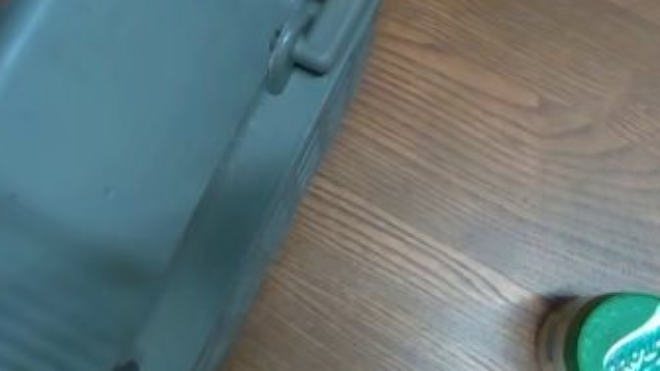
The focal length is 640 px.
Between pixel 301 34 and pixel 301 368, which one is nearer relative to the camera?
pixel 301 34

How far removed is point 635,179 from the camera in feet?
1.38

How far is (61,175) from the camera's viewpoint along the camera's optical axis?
1.420ft

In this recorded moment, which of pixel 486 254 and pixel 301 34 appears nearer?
pixel 301 34

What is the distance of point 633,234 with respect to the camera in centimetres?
41.2

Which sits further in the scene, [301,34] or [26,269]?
[26,269]

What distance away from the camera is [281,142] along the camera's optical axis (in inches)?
6.12

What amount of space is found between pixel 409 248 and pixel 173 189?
160 mm

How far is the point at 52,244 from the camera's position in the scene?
0.42 m

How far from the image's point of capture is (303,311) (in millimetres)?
415

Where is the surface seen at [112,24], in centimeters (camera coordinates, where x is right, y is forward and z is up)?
(-15.1, 45.5, 11.2)

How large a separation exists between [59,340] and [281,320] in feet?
0.46

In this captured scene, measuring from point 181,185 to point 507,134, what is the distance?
222mm

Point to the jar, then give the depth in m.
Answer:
(629, 354), 0.315 m

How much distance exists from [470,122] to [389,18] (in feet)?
0.31

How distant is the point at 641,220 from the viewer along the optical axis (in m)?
0.41

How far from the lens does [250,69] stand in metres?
0.44

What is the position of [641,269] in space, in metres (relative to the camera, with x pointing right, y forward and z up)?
(0.204, 0.406, -0.055)
